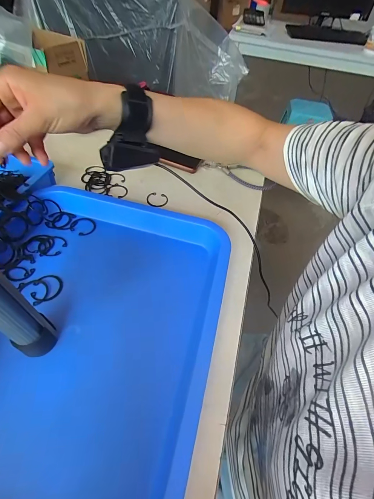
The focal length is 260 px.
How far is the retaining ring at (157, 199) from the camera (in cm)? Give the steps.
Edges: (145, 200), (168, 200)
Physical span ≈ 3.9 cm
Span in the image = 168 - 145 = 23 px
Depth = focal length × physical span / span in the image = 260 × 3.9 / 23 = 44.1 cm
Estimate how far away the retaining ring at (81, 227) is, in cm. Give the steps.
Edges: (70, 226), (96, 226)
Physical span ≈ 4.0 cm
Span in the image = 96 - 70 = 26 px
Depth = focal length × physical span / span in the image = 260 × 4.0 / 26 = 40.0 cm
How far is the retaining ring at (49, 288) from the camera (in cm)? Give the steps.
Edges: (30, 294), (63, 283)
Physical span ≈ 4.3 cm
Span in the image = √((63 - 30)² + (294 - 283)²) = 35 px
Depth = focal length × physical span / span in the image = 260 × 4.3 / 35 = 31.9 cm
